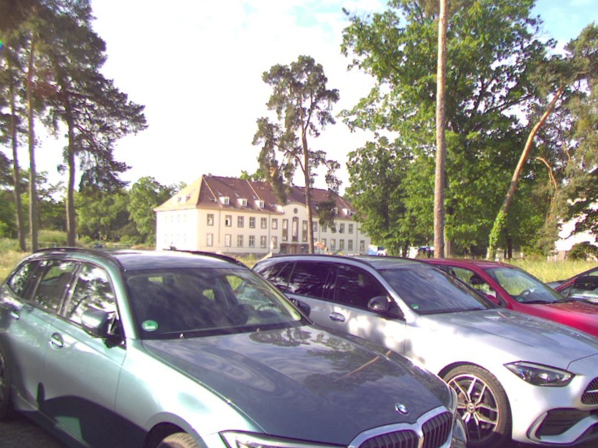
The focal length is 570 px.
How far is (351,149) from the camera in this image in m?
79.1

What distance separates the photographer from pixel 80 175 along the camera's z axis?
155 feet

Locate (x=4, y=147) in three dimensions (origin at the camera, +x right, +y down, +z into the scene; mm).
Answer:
(-23344, -5800, 45591)

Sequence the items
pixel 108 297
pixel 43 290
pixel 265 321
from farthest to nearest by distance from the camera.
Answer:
pixel 108 297
pixel 43 290
pixel 265 321

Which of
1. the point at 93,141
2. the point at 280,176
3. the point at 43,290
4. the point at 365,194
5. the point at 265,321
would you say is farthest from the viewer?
the point at 365,194

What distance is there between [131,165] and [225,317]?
47.5 meters

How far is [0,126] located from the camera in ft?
158

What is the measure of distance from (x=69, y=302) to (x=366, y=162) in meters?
73.3

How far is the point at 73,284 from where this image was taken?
4.21 metres

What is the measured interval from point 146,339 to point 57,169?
4114 centimetres

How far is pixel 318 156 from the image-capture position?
6023 centimetres

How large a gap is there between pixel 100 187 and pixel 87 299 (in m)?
44.7

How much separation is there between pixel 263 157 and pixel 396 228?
25085 millimetres

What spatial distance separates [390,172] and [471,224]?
27.2 m

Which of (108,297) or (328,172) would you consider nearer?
(108,297)

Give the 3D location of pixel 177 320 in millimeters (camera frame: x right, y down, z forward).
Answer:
(-1006, 767, 4668)

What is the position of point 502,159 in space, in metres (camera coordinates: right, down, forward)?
(19.43, -5.94, 54.33)

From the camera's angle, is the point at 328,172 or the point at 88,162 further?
the point at 328,172

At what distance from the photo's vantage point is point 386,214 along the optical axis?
78424 mm

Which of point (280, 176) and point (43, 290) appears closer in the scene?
point (43, 290)

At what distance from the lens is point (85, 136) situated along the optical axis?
153 ft

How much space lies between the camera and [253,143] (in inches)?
2311

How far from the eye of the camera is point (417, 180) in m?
51.8
